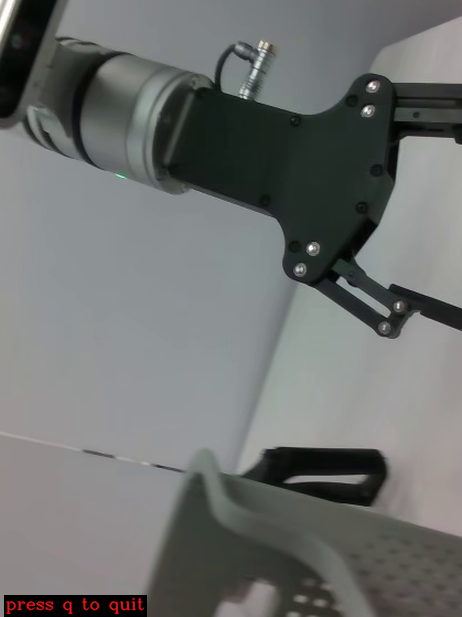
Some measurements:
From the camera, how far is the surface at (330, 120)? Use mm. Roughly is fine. 277 millimetres
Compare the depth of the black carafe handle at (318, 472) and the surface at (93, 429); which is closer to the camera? The black carafe handle at (318, 472)
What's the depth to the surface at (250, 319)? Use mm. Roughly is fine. 873 millimetres
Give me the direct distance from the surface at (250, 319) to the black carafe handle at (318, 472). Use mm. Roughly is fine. 423 millimetres
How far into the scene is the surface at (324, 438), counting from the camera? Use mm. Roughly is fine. 641 millimetres
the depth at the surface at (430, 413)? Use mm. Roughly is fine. 476 millimetres
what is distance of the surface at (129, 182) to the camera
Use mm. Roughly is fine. 817 millimetres
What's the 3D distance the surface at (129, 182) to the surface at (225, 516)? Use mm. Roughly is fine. 639 millimetres
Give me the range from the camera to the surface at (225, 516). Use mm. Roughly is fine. 230 millimetres
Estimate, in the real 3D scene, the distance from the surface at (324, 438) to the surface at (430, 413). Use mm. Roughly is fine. 180 millimetres
